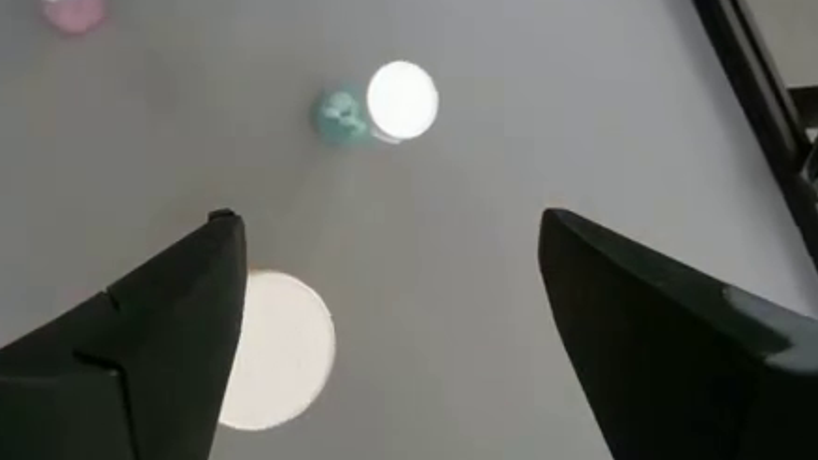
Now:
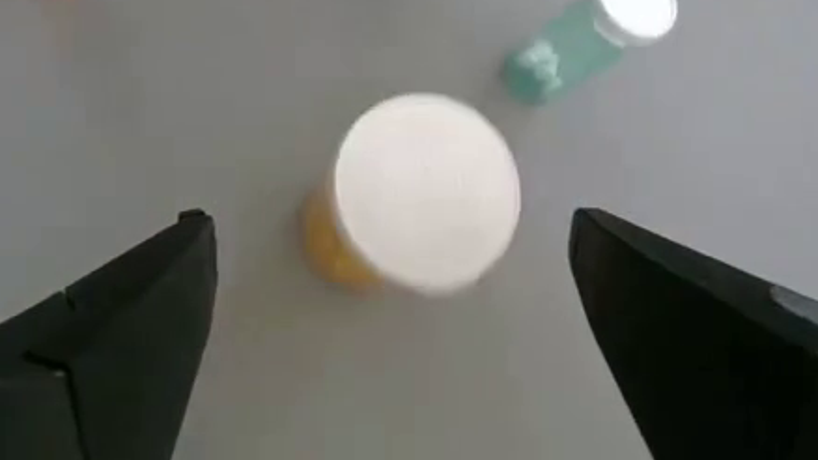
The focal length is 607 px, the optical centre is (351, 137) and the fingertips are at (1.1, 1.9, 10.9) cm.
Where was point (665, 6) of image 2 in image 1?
[428, 105]
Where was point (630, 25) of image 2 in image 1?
[399, 129]
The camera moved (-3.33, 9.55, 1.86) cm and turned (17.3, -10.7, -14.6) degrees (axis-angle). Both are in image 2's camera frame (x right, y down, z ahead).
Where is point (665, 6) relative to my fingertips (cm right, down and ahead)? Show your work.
Same point in image 1: (428, 105)
Lens distortion: small
With the camera's turn undone = (428, 105) rotated by (-17.3, 10.7, 14.6) degrees = (534, 331)
Disparity in y = 331 - 6 = 325 px
Pixels from centre = 331 - 137 = 194 px
Depth = (focal length * move down - pixels from centre * move ahead) / disparity = (607 * 9.55 - 194 * 1.86) / 325 = (5796.85 - 360.84) / 325 = 5436.01 / 325 = 16.7 cm
Right of the camera ~ 8.8 cm
Down from the camera ~ -3.6 cm
Offset = (right, down, depth) - fingertips = (8.8, -3.6, 16.7) - (1.1, 1.9, 10.9) = (7.7, -5.5, 5.8) cm
Would closing now pinch that exact spot? no
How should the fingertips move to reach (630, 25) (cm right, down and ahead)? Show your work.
Same point in image 1: (399, 129)
Lens distortion: small
With the camera's turn undone = (399, 129) rotated by (-17.3, 10.7, 14.6) degrees = (497, 348)
Disparity in y = 348 - 25 = 323 px
Pixels from centre = 348 - 137 = 211 px
Depth = (focal length * move down - pixels from centre * move ahead) / disparity = (607 * 9.55 - 211 * 1.86) / 323 = (5796.85 - 392.46) / 323 = 5404.39 / 323 = 16.7 cm
Right of the camera = (x - centre x) * depth / focal length = (630 - 351) * 16.7 / 607 = 7.7 cm
Down from the camera = (y - centre y) * depth / focal length = (25 - 137) * 16.7 / 607 = -3.1 cm
Offset = (right, down, depth) - fingertips = (7.7, -3.1, 16.7) - (1.1, 1.9, 10.9) = (6.6, -5.0, 5.8) cm
Would closing now pinch that exact spot? no
